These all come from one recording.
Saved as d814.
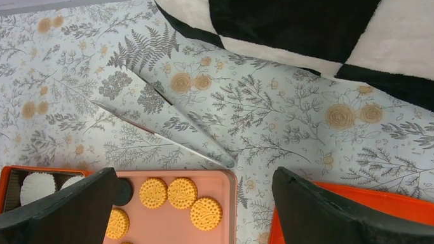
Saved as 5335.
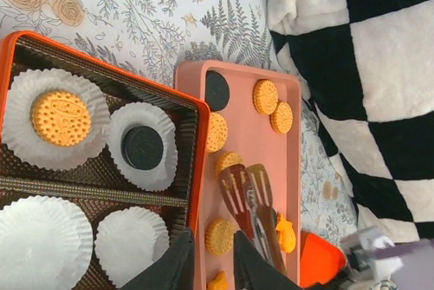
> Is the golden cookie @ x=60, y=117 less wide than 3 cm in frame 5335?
No
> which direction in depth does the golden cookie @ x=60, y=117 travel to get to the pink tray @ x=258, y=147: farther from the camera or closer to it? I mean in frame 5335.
Farther
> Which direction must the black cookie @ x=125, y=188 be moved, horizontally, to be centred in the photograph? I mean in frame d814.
Right
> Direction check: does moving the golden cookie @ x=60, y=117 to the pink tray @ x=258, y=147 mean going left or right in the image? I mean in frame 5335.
Right
